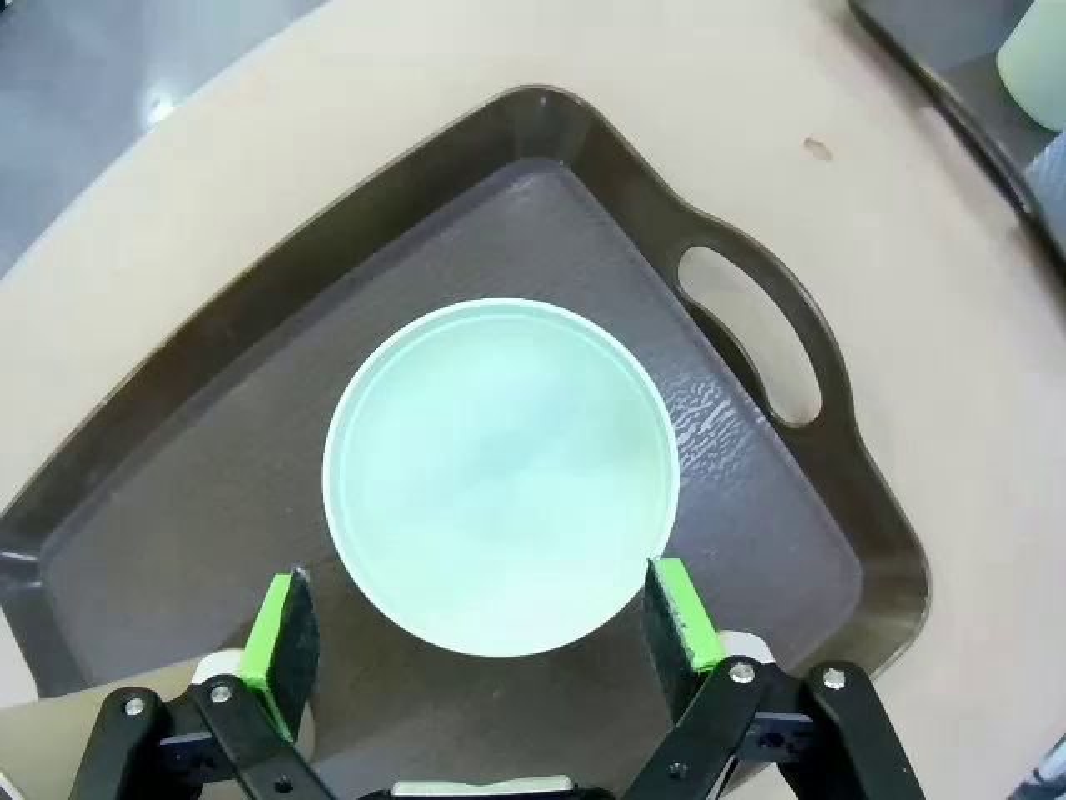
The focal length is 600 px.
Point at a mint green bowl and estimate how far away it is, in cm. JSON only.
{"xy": [502, 475], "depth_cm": 19.6}
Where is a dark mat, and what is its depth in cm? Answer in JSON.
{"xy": [202, 484], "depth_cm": 25.0}
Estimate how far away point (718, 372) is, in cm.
24.0
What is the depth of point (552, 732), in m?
0.227
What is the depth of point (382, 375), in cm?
19.5
